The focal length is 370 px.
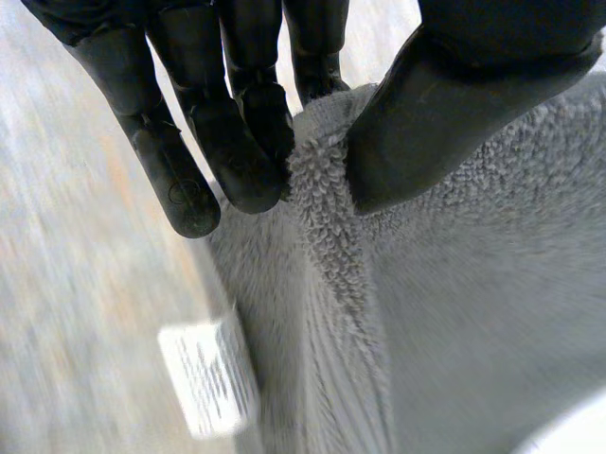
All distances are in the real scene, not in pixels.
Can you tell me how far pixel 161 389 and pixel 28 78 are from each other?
0.481 m

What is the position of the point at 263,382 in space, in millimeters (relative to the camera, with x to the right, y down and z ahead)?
(-54, 205, 497)

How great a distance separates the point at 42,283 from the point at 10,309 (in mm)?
46

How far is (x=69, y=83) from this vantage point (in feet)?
1.784

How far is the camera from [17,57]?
1.771 feet

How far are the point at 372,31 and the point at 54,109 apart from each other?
540 mm

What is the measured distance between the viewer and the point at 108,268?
495 millimetres

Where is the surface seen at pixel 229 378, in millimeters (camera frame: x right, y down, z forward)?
(-98, 197, 490)

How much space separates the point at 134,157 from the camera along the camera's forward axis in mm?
534

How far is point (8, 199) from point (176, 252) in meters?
0.231

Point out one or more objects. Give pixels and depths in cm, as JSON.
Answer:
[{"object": "small white label", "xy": [209, 379], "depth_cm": 48.5}]

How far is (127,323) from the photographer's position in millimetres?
483

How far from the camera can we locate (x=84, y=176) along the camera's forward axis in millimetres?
518

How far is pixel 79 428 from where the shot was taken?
44.7 centimetres

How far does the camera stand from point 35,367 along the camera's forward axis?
0.454m
